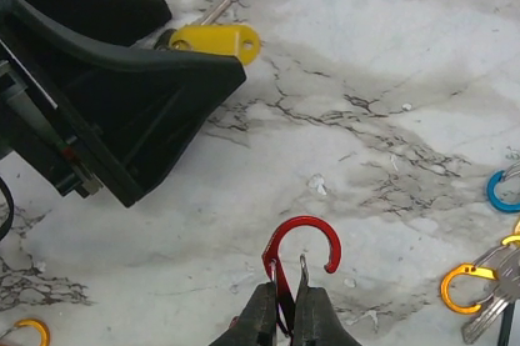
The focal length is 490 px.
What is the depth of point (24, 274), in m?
0.273
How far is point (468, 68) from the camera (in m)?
0.248
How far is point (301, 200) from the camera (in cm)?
25.4
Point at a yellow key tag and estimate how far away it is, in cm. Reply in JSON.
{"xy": [220, 39], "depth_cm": 26.3}
